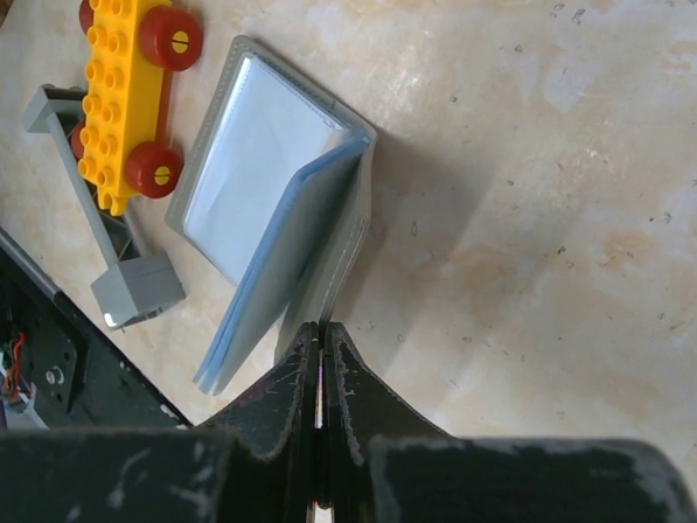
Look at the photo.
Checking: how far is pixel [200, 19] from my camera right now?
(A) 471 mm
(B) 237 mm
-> (B) 237 mm
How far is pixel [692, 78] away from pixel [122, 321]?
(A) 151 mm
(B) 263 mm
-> (B) 263 mm
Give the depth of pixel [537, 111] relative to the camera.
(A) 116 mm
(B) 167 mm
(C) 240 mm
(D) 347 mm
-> (B) 167 mm
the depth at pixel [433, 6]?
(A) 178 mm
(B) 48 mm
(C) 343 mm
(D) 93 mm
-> (A) 178 mm
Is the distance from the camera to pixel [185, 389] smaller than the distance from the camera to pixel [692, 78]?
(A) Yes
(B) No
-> (B) No
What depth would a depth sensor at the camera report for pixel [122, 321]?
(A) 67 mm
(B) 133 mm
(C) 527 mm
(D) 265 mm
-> (D) 265 mm
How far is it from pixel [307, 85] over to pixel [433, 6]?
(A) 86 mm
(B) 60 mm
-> (B) 60 mm
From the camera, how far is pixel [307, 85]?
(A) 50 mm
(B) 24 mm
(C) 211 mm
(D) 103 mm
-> (C) 211 mm
